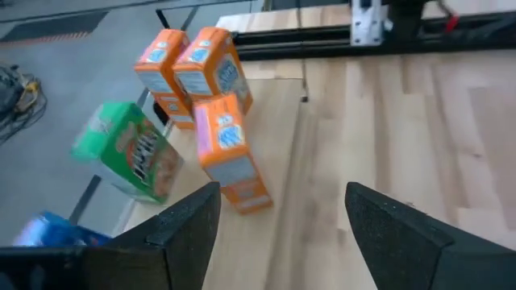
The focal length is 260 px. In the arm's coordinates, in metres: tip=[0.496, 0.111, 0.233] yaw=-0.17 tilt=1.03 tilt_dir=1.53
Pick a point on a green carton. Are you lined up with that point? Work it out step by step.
Green carton: at (130, 151)
Going straight down, the gripper lands: below the picture
Error right in the picture ≈ -0.174 m
Error up in the picture ≈ 0.116 m
Picture right, in the arm's axes = (cos(yaw), sin(yaw)) = (cos(-0.17), sin(-0.17)) = (0.986, -0.169)
Picture up, in the arm's axes = (-sin(yaw), cos(yaw)) = (0.169, 0.986)
Move = error right · picture right + error up · picture up = -0.174 · (0.986, -0.169) + 0.116 · (0.169, 0.986) = (-0.152, 0.144) m
Target = tip + move = (0.496, 0.111) + (-0.152, 0.144) = (0.344, 0.255) m
Length of the move = √((-0.152)² + 0.144²) = 0.209 m
Lined up (within 0.02 m)? 0.209 ≥ 0.02, so no
